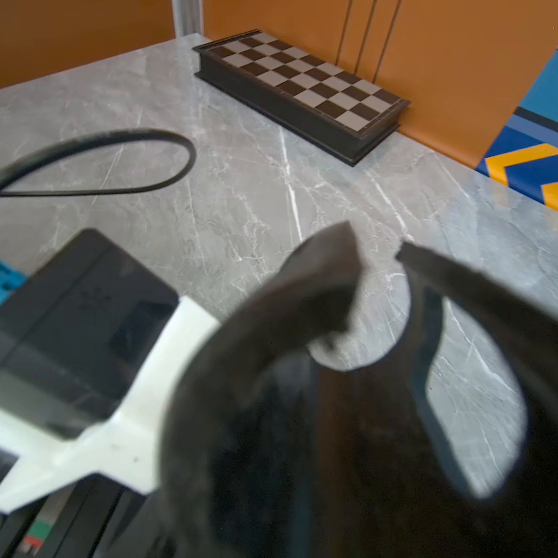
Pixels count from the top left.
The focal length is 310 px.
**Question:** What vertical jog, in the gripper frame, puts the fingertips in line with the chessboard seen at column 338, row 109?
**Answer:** In gripper coordinates, the vertical correction needed to align with the chessboard seen at column 338, row 109 is 0.083 metres up.

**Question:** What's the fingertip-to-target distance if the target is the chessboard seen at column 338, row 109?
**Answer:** The distance separating the chessboard seen at column 338, row 109 from the fingertips is 0.439 metres.

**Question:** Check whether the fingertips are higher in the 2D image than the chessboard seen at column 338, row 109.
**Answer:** No.

